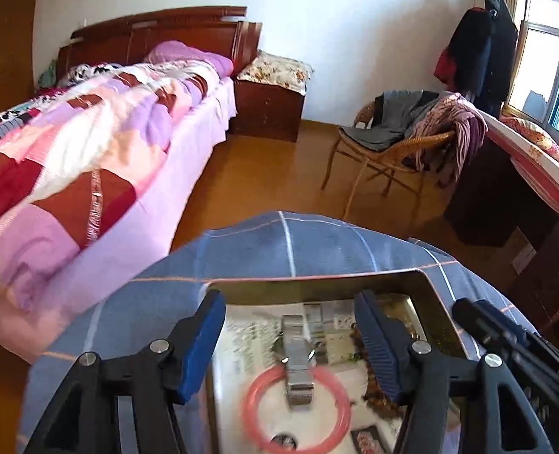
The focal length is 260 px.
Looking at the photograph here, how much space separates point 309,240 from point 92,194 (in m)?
0.41

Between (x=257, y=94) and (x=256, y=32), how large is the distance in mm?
540

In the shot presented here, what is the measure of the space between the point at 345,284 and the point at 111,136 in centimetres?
66.1

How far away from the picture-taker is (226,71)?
157.3 cm

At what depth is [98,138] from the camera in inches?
20.96

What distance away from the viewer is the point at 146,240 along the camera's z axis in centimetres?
64.1

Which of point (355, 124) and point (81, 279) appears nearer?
point (81, 279)

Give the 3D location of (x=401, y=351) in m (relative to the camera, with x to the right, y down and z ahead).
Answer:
(0.036, 0.038, 0.066)

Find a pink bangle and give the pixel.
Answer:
(258, 434)

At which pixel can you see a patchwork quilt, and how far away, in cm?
(73, 155), 48.4 cm

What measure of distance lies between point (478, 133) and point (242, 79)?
5.102 ft

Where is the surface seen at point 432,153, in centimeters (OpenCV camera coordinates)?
(65.1, -31.4, 95.1)

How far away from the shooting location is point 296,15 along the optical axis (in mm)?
1624

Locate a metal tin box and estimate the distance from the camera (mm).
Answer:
[422,281], 215 mm

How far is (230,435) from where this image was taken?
0.436 ft

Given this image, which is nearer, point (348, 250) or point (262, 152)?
point (348, 250)

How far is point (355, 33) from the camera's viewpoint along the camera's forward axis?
1.71m

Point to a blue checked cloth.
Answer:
(286, 244)

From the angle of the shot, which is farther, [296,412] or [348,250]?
[348,250]

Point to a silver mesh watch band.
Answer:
[296,352]

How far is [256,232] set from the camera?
0.29 metres

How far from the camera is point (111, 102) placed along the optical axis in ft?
2.00
